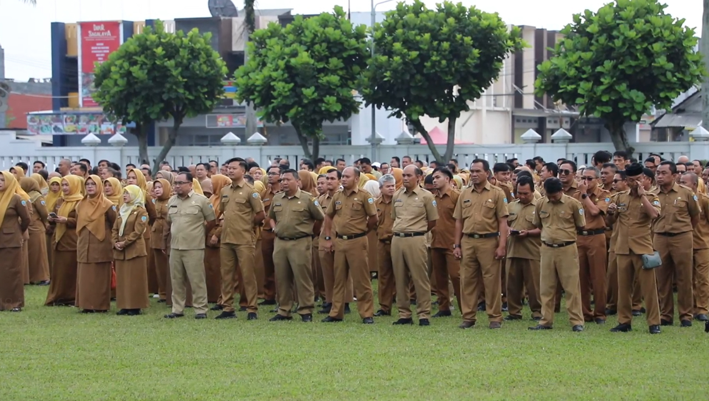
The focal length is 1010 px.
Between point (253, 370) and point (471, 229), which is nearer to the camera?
point (253, 370)

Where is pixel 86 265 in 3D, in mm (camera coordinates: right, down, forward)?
(-3594, 875, 13578)

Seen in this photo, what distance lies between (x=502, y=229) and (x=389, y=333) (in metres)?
1.78

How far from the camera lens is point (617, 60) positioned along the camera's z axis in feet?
83.8

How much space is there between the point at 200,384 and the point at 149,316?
15.8 feet

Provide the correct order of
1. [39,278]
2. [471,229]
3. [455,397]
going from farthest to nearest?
[39,278] > [471,229] > [455,397]

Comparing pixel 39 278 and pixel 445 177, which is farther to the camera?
pixel 39 278

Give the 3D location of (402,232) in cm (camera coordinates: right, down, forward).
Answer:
(57, 38, 1216)

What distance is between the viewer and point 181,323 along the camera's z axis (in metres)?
12.4

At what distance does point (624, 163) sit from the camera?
52.6 ft

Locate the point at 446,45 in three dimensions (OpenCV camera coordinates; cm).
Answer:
(249, -420, 2748)

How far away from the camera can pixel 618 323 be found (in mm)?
11734

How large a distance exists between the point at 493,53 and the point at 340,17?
181 inches

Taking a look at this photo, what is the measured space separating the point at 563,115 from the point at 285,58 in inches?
1102

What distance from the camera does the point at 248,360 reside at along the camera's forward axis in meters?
9.66

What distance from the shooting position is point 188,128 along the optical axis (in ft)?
167

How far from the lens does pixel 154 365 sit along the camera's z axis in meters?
9.49

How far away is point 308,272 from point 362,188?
1754mm

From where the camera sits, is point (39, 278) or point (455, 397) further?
point (39, 278)

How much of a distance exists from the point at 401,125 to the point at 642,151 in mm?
18128

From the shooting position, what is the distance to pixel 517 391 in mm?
8195

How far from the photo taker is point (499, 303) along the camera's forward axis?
1193 cm

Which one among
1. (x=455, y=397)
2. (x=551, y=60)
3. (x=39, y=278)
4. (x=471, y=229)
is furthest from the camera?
(x=551, y=60)
